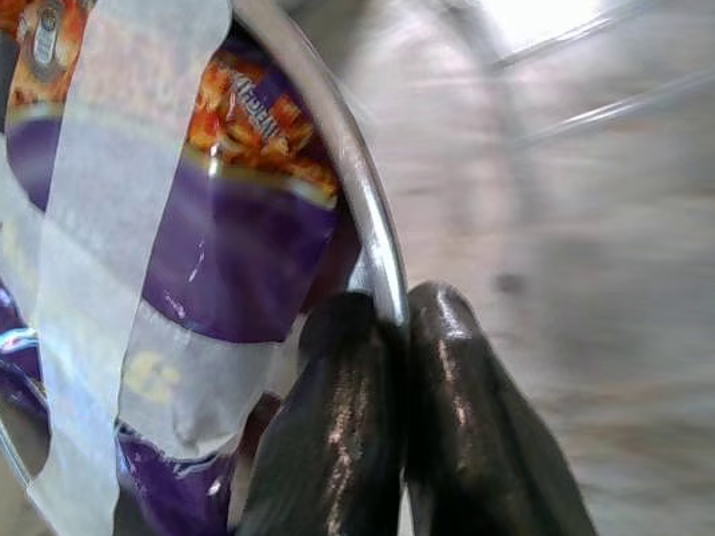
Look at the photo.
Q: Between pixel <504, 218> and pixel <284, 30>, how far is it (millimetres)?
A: 973
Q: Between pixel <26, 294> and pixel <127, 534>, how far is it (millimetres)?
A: 67
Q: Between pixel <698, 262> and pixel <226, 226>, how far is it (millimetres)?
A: 892
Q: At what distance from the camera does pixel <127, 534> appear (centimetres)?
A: 13.8
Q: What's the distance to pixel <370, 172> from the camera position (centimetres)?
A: 9.3
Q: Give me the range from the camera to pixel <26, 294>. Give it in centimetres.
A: 13.5
